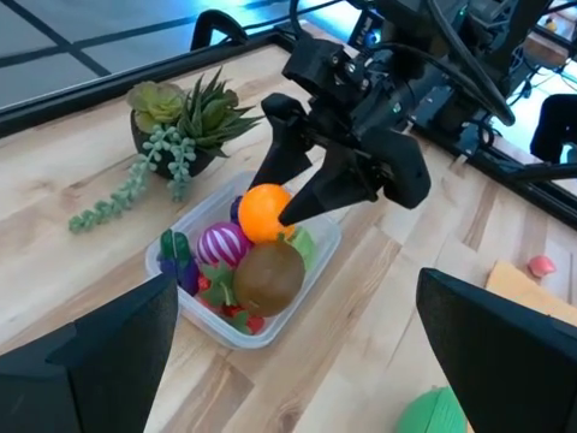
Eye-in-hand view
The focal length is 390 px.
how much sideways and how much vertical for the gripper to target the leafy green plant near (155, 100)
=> Left 4.7 inches, up 1.4 inches.
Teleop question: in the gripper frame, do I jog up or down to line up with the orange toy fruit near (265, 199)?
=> Down.
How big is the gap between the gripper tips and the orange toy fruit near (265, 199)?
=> 8.9 inches.
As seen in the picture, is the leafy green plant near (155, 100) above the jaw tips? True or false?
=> True.
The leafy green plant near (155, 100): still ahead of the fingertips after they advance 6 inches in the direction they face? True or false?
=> True.
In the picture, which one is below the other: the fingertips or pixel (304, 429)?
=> Pixel (304, 429).
